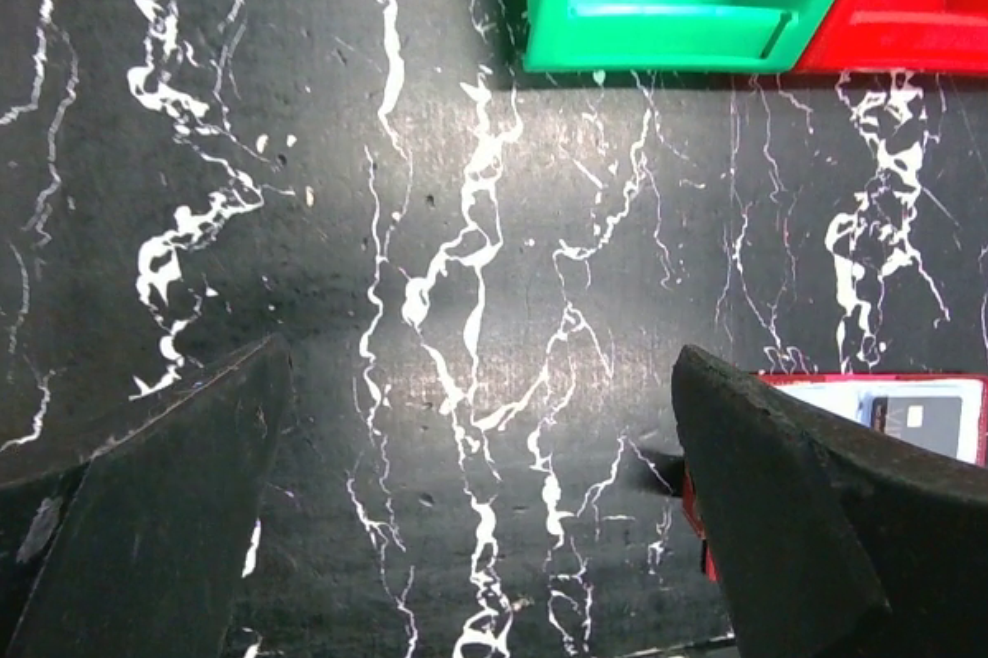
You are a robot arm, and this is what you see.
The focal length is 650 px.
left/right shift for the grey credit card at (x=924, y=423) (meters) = right 0.228
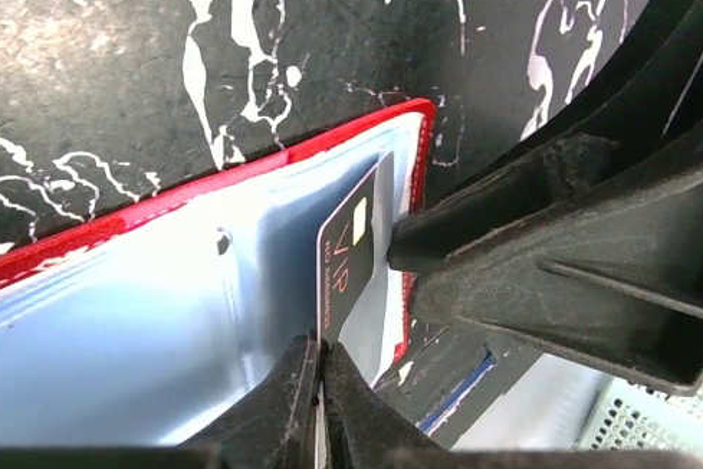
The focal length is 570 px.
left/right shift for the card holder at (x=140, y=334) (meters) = left 0.040
